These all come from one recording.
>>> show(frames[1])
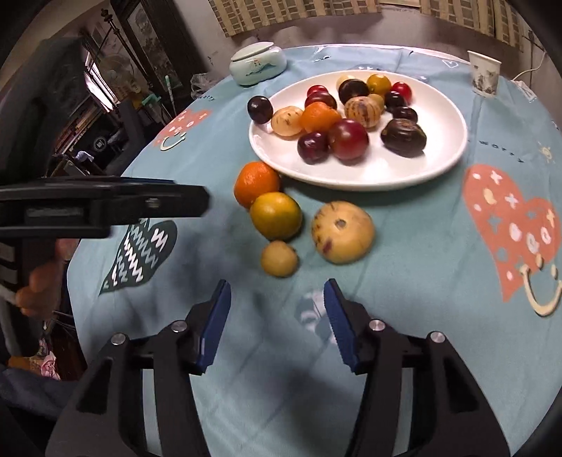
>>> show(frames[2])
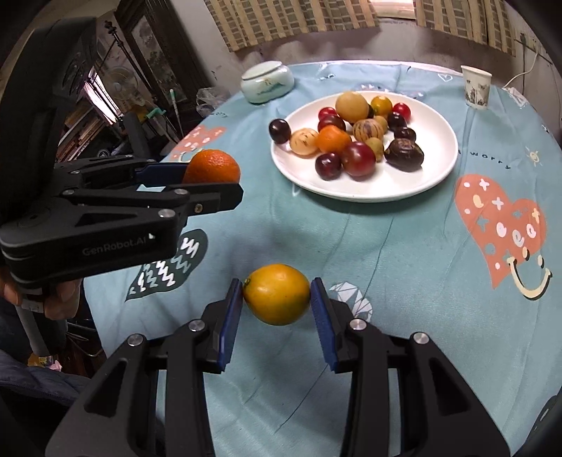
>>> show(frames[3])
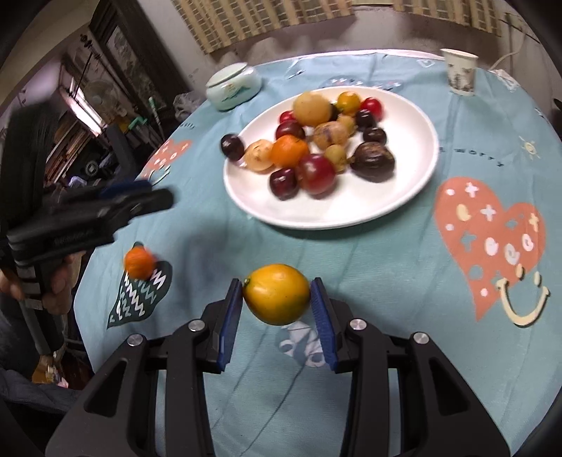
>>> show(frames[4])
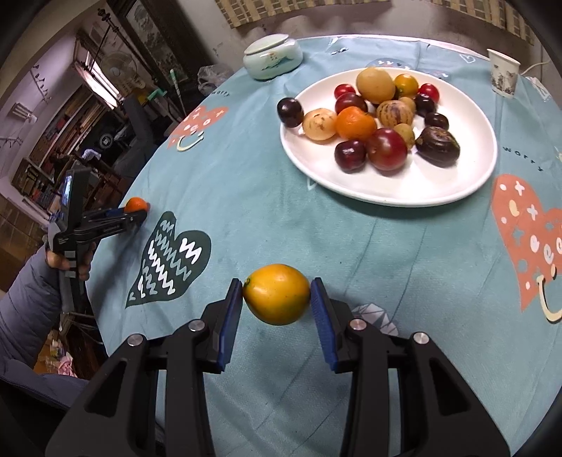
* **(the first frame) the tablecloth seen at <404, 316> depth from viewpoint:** 120 mm.
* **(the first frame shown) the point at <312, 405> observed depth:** 108 mm.
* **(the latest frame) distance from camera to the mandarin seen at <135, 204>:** 305 mm.
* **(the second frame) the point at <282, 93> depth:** 443 mm.
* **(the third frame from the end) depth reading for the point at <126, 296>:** 261 mm.
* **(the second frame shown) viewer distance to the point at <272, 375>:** 153 mm.
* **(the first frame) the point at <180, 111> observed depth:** 1404 mm.
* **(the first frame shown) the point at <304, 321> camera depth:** 143 mm.
